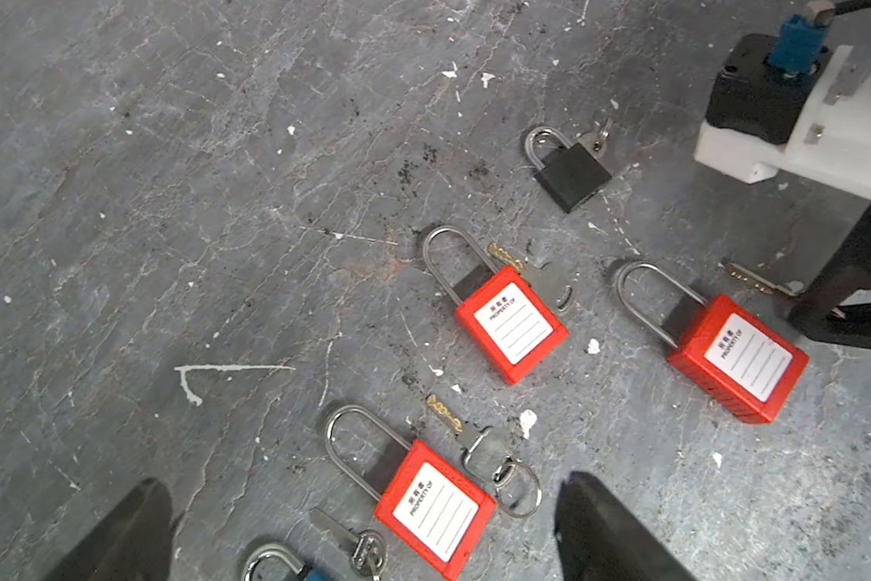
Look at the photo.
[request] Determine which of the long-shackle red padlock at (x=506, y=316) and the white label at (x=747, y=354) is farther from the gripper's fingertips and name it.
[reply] the white label
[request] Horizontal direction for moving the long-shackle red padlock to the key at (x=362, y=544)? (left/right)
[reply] left
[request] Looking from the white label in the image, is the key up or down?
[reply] down
